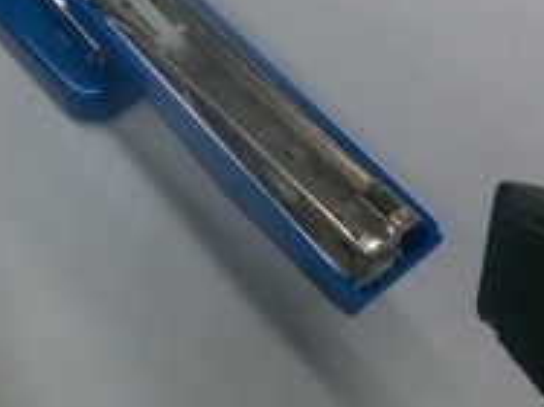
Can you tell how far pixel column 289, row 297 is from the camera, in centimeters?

15.5

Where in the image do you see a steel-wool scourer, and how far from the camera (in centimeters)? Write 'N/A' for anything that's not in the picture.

N/A

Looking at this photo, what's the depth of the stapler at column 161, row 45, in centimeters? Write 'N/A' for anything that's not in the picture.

14.3

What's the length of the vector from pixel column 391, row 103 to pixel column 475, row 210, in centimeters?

3.6

